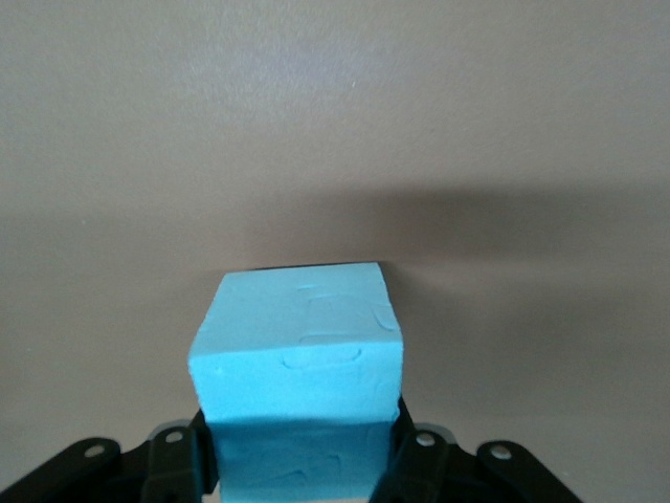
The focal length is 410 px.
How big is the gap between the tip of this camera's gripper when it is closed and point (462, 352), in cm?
7.3

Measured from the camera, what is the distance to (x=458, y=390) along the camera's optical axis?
0.633 feet

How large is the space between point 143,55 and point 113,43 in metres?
0.014

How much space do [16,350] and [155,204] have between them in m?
0.123

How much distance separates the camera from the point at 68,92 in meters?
0.175

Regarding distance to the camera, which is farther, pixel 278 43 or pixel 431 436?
pixel 278 43

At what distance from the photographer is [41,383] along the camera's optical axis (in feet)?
0.732

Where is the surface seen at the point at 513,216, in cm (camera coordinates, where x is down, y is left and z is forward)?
(-1.5, -7.3, 16.7)

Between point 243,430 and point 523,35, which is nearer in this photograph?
point 243,430

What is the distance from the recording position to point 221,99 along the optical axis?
168 millimetres

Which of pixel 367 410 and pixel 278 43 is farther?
pixel 278 43

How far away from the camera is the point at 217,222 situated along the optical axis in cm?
18.3

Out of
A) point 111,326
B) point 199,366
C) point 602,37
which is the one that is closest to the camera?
point 199,366

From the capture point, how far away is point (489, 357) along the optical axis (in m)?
0.186

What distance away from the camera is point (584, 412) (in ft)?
0.616

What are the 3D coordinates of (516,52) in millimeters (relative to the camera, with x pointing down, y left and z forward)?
(-75, -67, 150)

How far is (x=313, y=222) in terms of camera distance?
0.584 feet

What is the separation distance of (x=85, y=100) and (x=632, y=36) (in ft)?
0.715

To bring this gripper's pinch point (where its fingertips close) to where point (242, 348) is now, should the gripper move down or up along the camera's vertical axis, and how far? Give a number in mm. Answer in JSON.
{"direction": "up", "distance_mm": 33}

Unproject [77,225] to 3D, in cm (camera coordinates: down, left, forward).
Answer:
(-1.3, 12.4, 19.3)

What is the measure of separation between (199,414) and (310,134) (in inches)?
4.44

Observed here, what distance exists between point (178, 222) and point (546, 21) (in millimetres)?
170

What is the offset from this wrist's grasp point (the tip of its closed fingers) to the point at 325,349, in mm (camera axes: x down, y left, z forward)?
(-34, -7, -55)

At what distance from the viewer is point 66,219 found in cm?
19.2

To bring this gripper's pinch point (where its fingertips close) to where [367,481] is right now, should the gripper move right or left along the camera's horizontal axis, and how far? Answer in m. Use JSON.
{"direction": "right", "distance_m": 0.020}

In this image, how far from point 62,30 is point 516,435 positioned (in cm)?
27.3

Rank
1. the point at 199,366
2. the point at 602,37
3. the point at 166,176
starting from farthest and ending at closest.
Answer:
the point at 166,176
the point at 602,37
the point at 199,366
